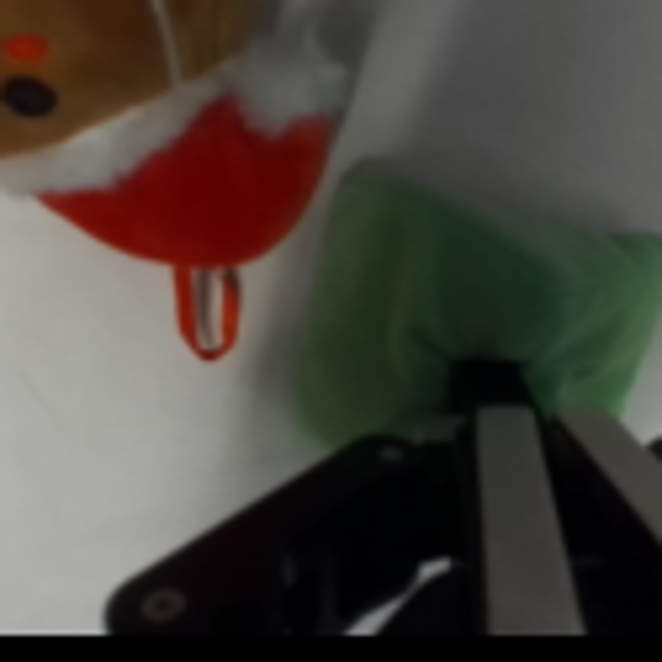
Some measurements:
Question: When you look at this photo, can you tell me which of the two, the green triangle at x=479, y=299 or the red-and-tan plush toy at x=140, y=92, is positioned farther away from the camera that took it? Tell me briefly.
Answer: Farther: the green triangle

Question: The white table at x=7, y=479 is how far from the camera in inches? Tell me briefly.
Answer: Somewhere near 7.6 inches.

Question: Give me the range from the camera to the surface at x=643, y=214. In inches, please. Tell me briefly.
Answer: About 7.2 inches.

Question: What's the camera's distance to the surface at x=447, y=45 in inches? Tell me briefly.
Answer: It's 6.6 inches away.

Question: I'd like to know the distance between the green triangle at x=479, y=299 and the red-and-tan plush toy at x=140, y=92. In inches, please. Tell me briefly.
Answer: They're about 3.3 inches apart.

